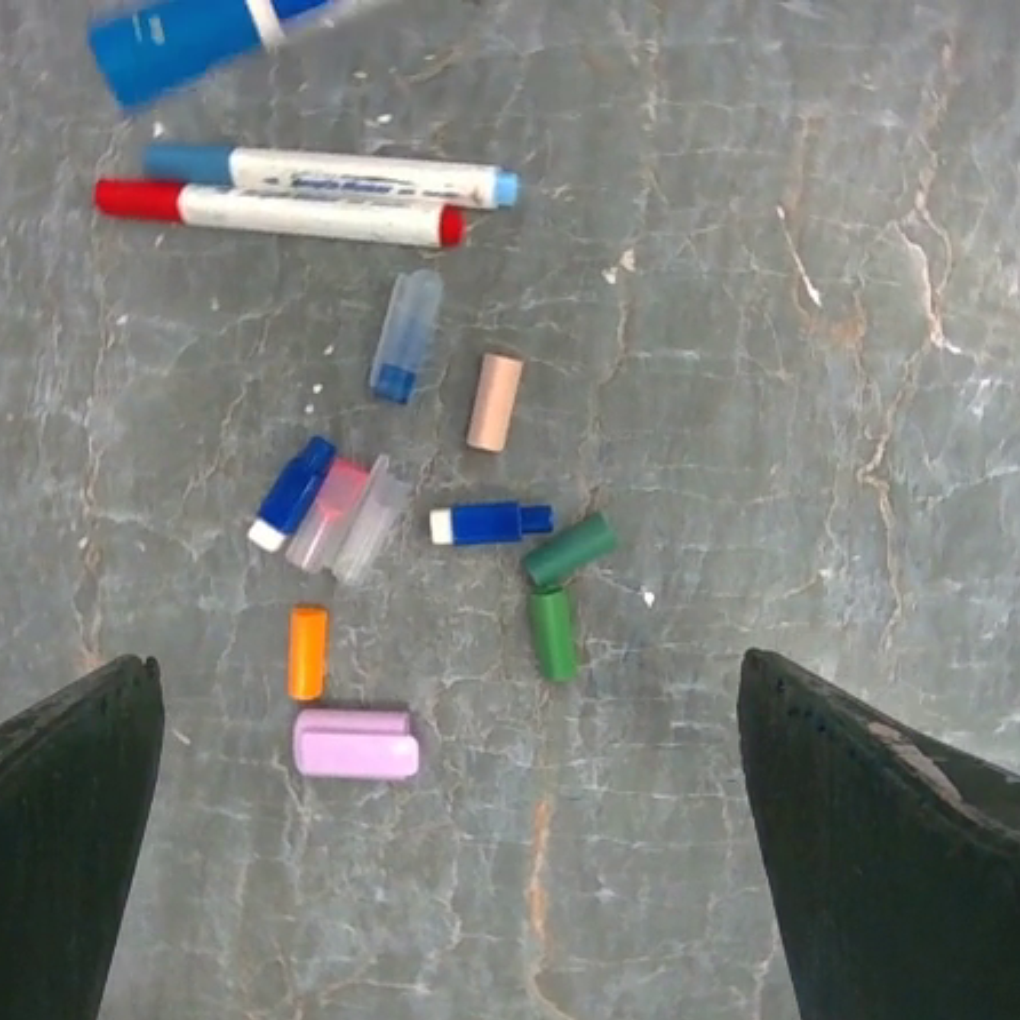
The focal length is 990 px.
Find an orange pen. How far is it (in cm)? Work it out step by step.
Position in the image: (312, 618)
Edge pixels: (304, 701), (310, 607)
Apparent size = √((310 − 304)² + (701 − 607)²) = 94 px
Real size ≈ 3.3 cm
Depth = focal length × real size ÷ apparent size = 990 × 3.3 ÷ 94 = 34.8 cm
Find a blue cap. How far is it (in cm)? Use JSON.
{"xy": [170, 161], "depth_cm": 31.9}
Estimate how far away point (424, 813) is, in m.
0.35
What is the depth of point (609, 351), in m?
0.32
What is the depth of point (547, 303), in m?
0.32
